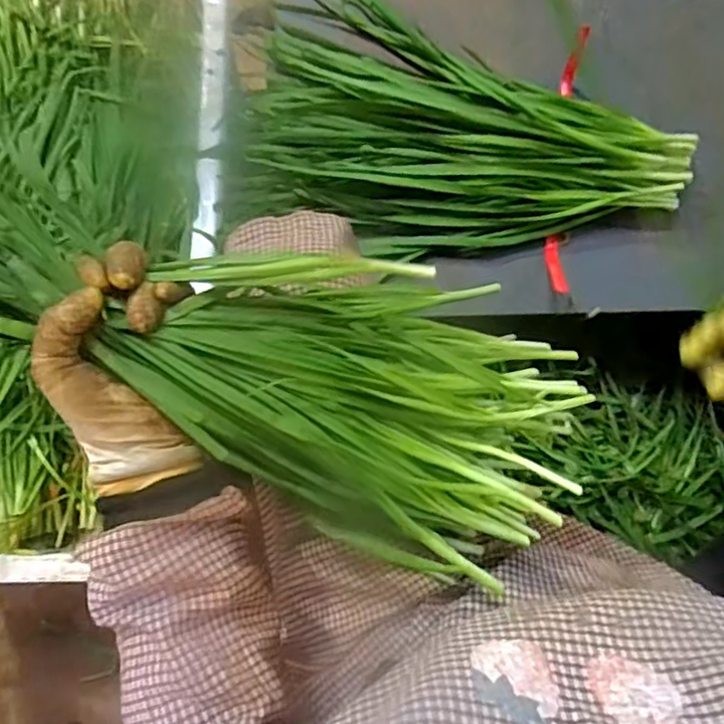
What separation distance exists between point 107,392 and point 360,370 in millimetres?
152

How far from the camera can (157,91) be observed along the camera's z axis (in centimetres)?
68.7

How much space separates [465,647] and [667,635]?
0.102m

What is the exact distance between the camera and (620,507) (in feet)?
2.316

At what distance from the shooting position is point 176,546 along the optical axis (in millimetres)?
374

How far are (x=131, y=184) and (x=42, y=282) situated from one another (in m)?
0.314

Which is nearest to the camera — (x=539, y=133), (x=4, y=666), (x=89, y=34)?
(x=539, y=133)

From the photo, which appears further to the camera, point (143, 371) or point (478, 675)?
point (143, 371)

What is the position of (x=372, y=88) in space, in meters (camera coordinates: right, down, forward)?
(0.011, -0.279, 0.639)

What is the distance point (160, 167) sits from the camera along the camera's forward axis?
667 millimetres

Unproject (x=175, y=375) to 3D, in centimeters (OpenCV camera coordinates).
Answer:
(-11.0, 0.8, 37.4)

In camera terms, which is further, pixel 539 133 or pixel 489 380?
pixel 539 133

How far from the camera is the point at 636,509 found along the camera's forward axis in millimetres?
714

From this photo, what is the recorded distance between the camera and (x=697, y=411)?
77.3cm

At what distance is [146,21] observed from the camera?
71.0 centimetres

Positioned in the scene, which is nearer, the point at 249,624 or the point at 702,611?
the point at 702,611

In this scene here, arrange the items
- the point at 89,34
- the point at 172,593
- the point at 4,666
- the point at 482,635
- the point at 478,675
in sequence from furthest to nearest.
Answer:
the point at 4,666
the point at 89,34
the point at 172,593
the point at 482,635
the point at 478,675

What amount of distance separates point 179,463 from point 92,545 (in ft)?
0.217

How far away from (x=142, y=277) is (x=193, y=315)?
3.7 centimetres

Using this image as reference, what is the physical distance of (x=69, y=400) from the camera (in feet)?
1.223

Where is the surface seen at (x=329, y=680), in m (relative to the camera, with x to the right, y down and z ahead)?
(-0.023, 0.230, 0.457)

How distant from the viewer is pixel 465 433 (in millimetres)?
405

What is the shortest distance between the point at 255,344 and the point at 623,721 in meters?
0.267
